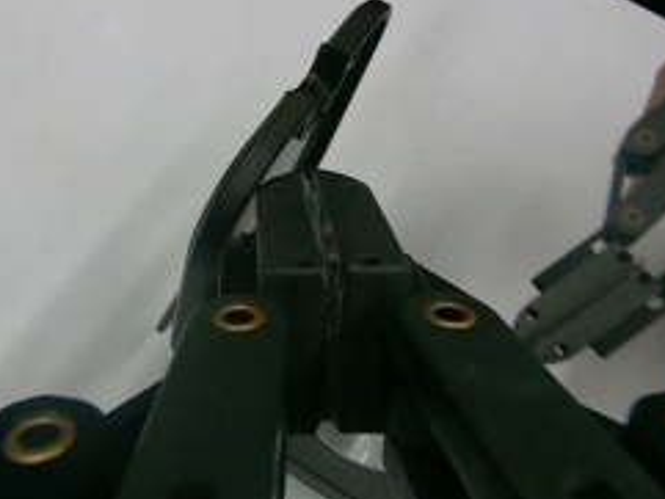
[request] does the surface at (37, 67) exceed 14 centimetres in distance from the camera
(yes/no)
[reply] Yes
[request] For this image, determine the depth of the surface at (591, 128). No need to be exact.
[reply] 38 centimetres
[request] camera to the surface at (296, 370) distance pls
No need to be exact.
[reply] 9 centimetres
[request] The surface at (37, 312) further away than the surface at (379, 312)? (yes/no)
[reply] Yes
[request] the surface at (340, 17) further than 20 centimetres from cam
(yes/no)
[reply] Yes
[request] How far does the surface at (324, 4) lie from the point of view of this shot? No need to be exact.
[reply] 37 centimetres
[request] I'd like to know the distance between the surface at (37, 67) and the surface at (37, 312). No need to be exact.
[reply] 13 centimetres
